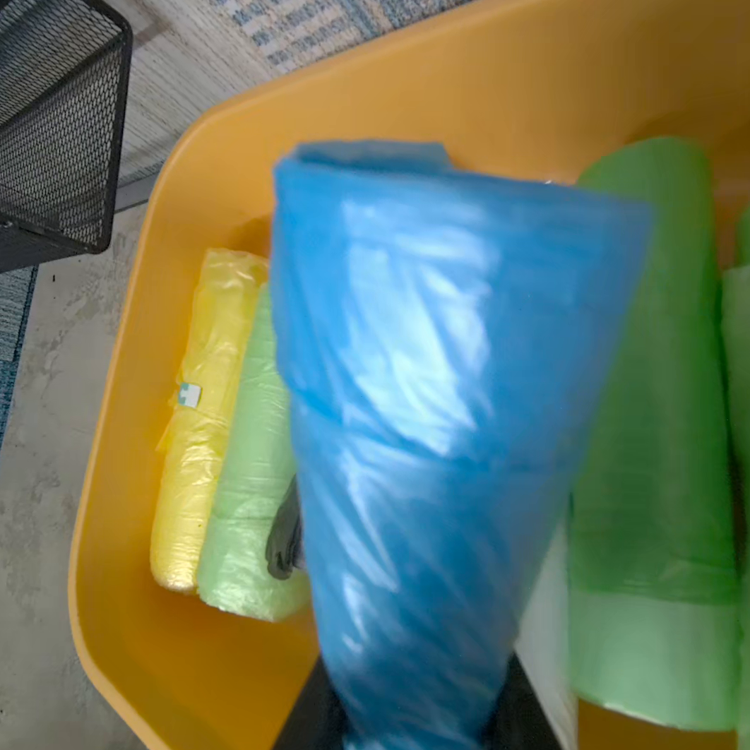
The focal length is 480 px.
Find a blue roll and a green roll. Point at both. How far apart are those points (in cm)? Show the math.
Blue roll: at (455, 285), depth ≈ 5.2 cm
Green roll: at (653, 544), depth ≈ 12.3 cm
Offset across the image ≈ 7.4 cm
Depth offset = 12.3 − 5.2 = 7.1 cm
Distance = √(offset across the image² + depth offset²) = √(7.4² + 7.1²) = 10.3 cm
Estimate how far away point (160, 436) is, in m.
0.246
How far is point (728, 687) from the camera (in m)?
0.111
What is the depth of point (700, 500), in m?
0.122
